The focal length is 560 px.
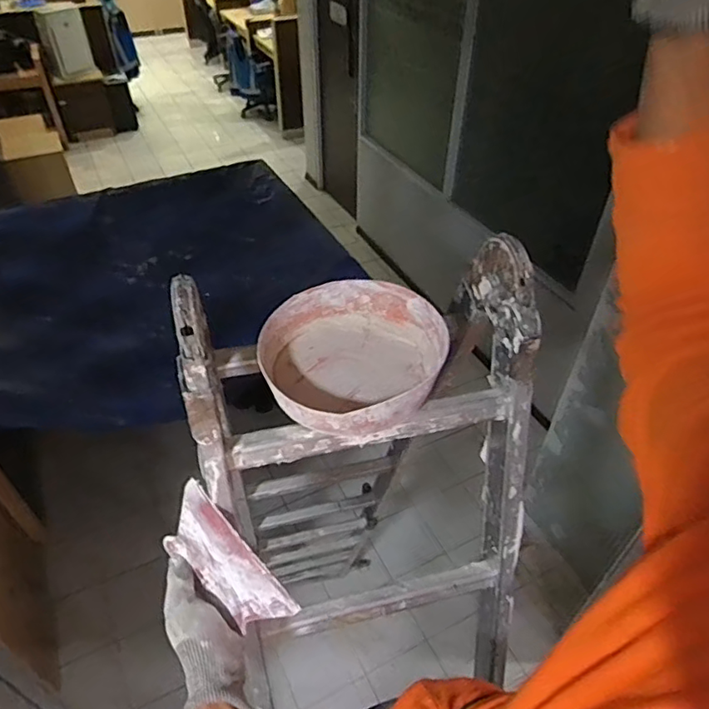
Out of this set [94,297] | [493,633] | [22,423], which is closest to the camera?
[493,633]

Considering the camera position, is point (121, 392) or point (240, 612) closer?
point (240, 612)

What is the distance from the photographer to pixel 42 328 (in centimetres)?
238.8

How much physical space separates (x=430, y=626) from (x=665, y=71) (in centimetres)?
241.2

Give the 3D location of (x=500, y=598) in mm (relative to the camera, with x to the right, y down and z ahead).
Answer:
(201, 336, 764)

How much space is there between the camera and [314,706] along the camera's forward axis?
2169 mm

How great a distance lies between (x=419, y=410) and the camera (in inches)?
24.77

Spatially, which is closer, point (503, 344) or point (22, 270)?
point (503, 344)

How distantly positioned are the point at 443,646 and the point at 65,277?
7.590ft

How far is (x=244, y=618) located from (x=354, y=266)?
1872 mm

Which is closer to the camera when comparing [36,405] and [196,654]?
[196,654]

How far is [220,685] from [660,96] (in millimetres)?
630

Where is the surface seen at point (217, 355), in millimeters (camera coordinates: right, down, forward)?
(-167, 2, 678)

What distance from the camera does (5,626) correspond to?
2.099m

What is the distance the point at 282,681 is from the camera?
2176mm

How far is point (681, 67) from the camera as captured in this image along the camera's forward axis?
33.7 centimetres

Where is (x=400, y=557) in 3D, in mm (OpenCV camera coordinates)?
(219, 964, 2633)

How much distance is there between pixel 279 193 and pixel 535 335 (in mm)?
2449

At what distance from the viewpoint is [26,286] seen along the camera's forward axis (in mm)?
2440

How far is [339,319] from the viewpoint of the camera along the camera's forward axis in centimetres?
71.1

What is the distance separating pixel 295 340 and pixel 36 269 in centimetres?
227.4

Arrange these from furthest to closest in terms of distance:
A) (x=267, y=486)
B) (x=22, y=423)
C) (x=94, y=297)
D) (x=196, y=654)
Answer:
(x=94, y=297)
(x=22, y=423)
(x=267, y=486)
(x=196, y=654)

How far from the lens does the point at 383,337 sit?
0.714 metres
